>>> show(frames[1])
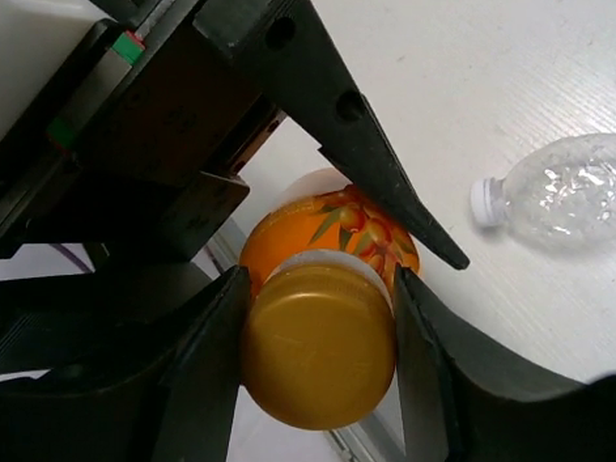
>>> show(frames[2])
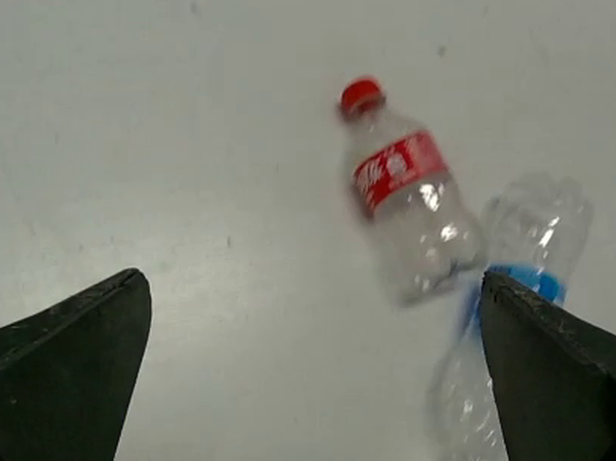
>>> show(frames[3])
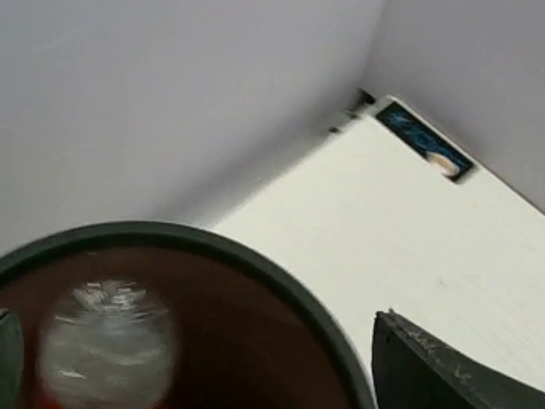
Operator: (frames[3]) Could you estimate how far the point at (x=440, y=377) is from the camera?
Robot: 10.3 cm
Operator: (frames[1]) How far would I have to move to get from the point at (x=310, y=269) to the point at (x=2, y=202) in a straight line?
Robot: 7.6 cm
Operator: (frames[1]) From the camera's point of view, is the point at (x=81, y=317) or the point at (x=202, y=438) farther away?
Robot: the point at (x=81, y=317)
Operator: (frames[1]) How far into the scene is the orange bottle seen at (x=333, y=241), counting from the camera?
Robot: 15.2 cm
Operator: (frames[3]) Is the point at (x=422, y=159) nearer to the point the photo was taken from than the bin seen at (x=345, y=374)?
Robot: no
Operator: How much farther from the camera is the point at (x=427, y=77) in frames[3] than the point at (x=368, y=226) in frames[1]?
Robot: 46.4 cm
